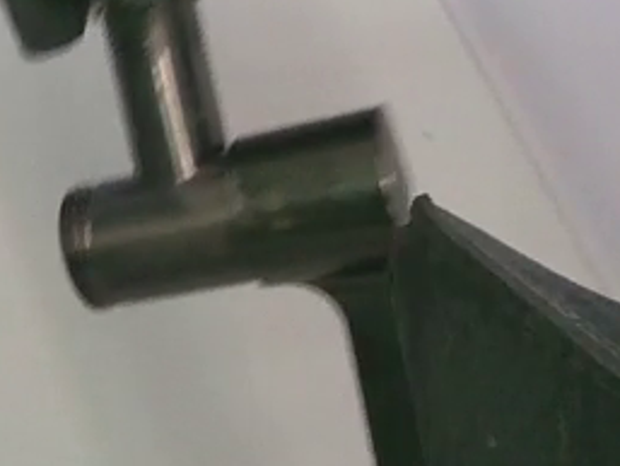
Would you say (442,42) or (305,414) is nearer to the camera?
(305,414)

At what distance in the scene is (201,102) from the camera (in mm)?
193

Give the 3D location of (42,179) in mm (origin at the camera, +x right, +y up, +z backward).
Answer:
(-122, 23, -463)

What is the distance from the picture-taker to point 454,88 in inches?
28.83

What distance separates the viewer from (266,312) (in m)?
0.527

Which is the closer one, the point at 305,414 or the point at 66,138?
the point at 66,138

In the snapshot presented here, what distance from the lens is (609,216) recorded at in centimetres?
75.5

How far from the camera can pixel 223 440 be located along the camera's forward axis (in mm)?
477

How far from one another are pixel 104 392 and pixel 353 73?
0.977 feet

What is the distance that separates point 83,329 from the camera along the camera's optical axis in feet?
1.468

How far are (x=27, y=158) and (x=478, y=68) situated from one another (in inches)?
15.46

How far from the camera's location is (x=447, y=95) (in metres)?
0.722

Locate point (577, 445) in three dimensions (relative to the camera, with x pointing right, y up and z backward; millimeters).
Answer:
(23, -18, -101)

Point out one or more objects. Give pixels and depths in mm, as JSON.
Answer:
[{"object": "tap", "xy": [244, 208], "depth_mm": 191}]

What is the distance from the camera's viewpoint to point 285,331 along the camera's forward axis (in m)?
0.531

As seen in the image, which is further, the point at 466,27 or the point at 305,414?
the point at 466,27

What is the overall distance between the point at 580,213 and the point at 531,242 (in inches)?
2.79

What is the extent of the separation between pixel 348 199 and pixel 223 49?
0.413 m
